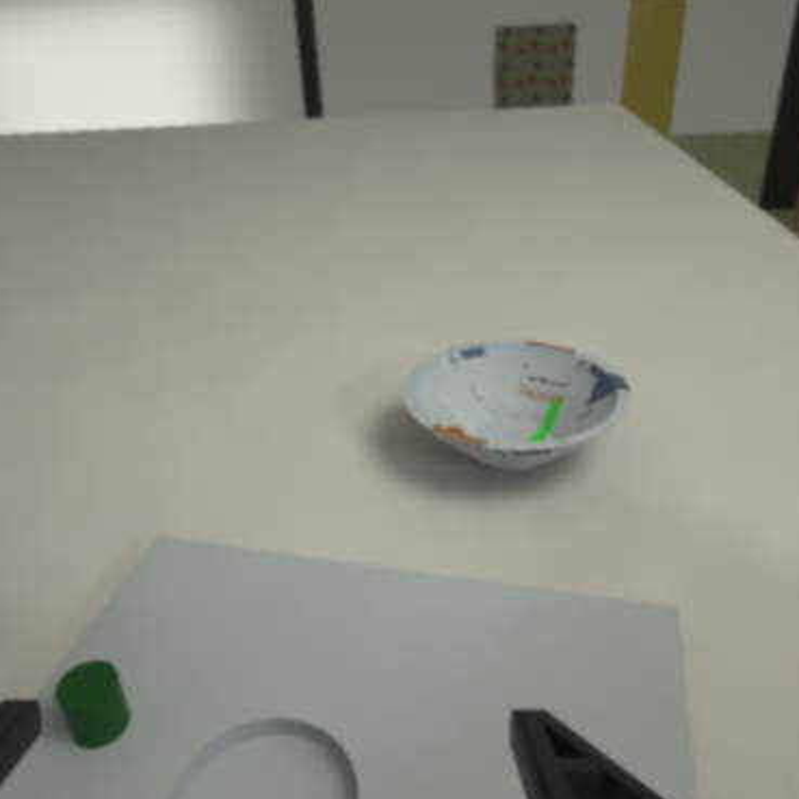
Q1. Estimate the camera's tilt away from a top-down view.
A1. roughly 60°

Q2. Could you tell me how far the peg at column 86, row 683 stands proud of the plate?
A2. roughly 0.6 inches

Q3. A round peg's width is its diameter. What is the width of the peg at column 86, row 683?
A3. roughly 0.6 inches

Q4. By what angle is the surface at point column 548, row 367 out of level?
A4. roughly 47°

